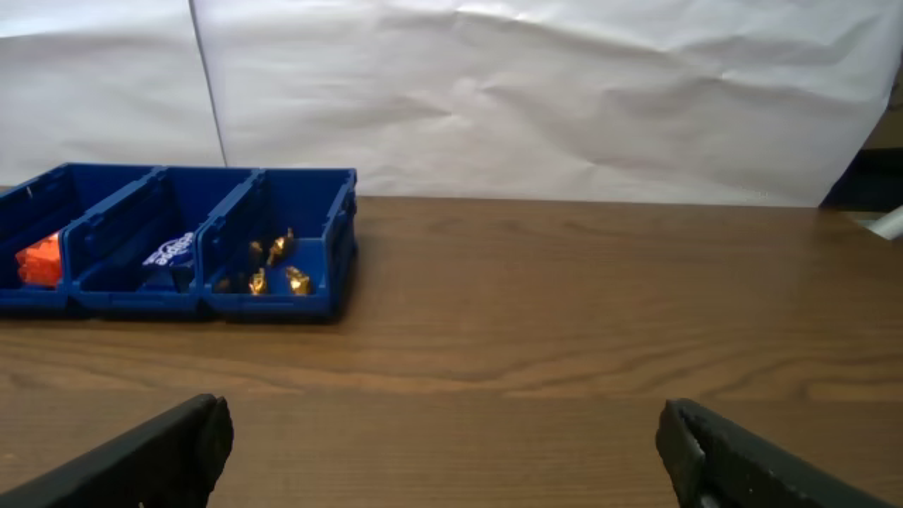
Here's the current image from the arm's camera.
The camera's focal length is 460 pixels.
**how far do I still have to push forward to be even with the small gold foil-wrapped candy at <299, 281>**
approximately 27.7 centimeters

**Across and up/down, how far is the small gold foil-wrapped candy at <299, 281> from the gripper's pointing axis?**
left by 13.9 centimeters / down by 14.0 centimeters

